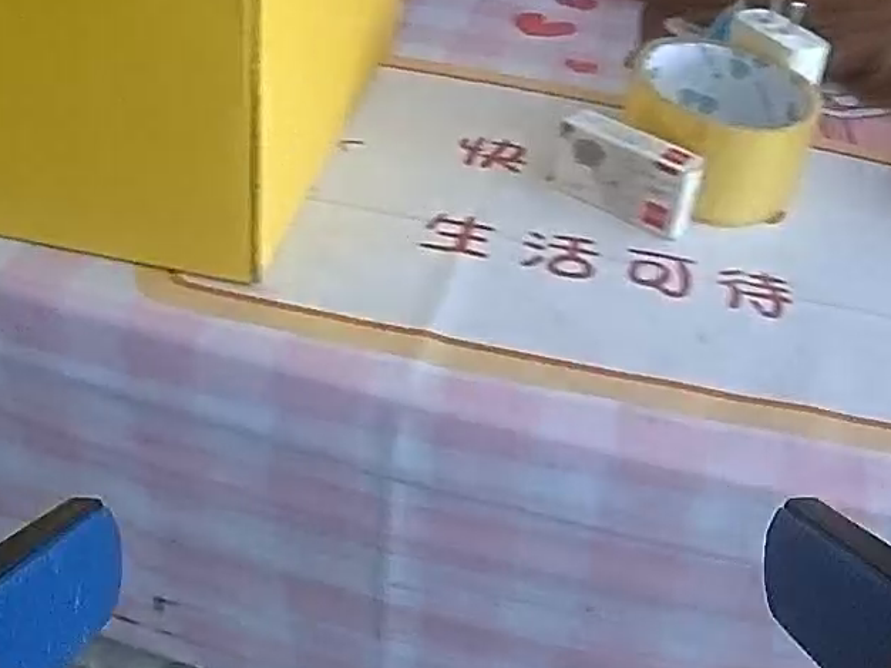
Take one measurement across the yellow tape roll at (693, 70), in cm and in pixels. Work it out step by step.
Physical size ≈ 7.5 cm
Edges: (624, 109), (806, 157)
Size in the image = √((806 - 624)² + (157 - 109)²) = 188 px
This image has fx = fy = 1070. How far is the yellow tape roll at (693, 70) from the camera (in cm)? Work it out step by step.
Distance from the camera = focal length × physical size / size in the image = 1070 × 7.5 / 188 = 42.7 cm
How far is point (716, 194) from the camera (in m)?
0.397
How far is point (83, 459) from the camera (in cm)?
36.6
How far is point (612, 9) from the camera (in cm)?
58.7
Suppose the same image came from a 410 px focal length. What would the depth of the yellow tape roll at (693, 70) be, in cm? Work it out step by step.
Distance from the camera = focal length × physical size / size in the image = 410 × 7.5 / 188 = 16.4 cm
